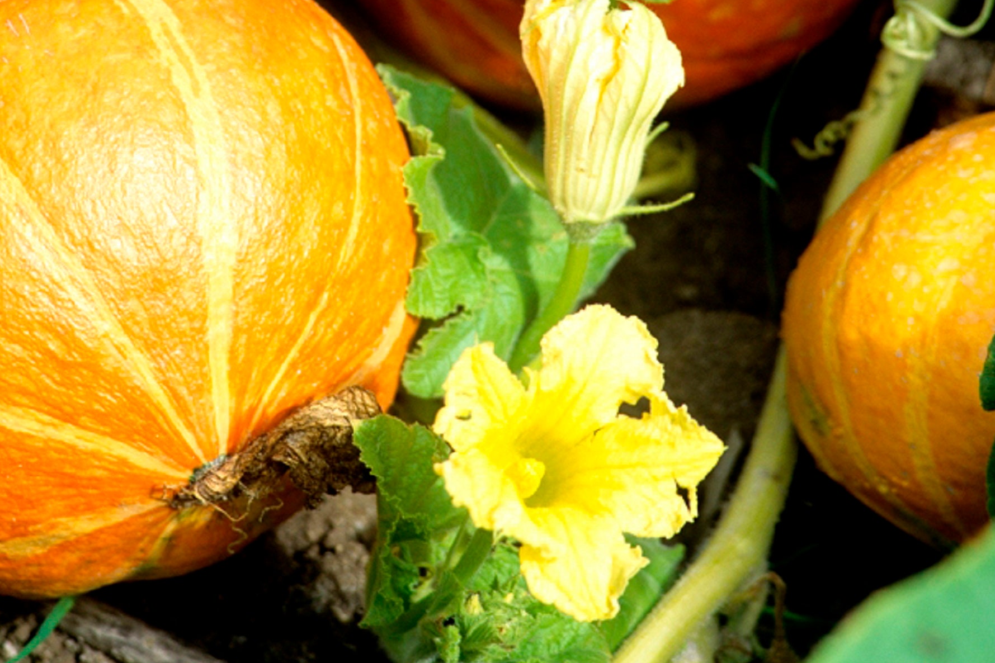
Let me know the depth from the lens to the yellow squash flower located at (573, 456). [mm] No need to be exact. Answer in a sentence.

Measured from the camera, the yellow squash flower located at (573, 456) is 539 millimetres away.

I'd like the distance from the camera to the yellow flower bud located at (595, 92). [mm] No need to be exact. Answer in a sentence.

In this image, the depth of the yellow flower bud located at (595, 92) is roughly 555 millimetres.

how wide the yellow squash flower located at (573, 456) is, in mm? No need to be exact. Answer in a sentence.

In reality, the yellow squash flower located at (573, 456) is 58 millimetres wide.

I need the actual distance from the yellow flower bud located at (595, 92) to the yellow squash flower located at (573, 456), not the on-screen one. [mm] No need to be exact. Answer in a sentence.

The straight-line distance between the yellow flower bud located at (595, 92) and the yellow squash flower located at (573, 456) is 75 millimetres.

